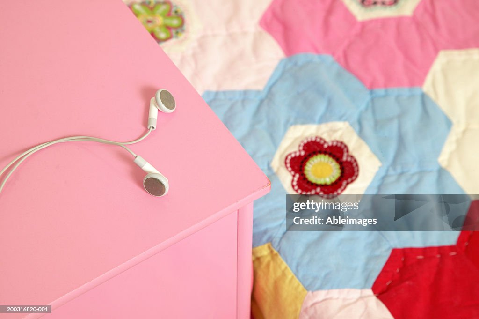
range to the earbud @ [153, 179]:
16 inches
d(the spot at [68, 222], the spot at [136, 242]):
2 inches
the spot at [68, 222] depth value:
16 inches
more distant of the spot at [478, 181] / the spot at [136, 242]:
the spot at [478, 181]
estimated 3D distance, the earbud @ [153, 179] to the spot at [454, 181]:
13 inches
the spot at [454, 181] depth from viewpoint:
23 inches
